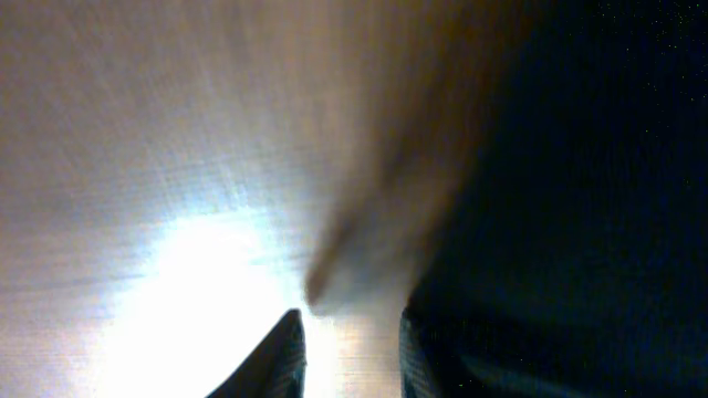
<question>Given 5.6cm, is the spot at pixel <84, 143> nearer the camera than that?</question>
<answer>no</answer>
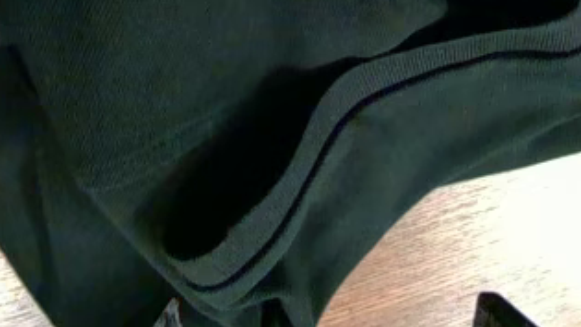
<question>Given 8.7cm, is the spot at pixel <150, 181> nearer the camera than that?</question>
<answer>no</answer>
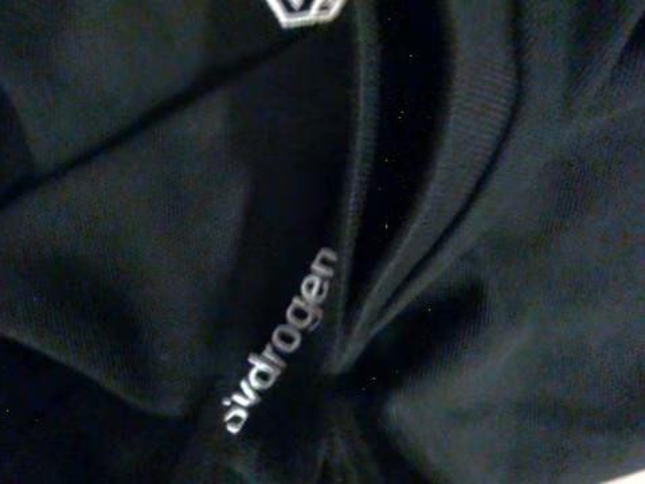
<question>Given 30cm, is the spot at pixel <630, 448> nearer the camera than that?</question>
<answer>yes</answer>
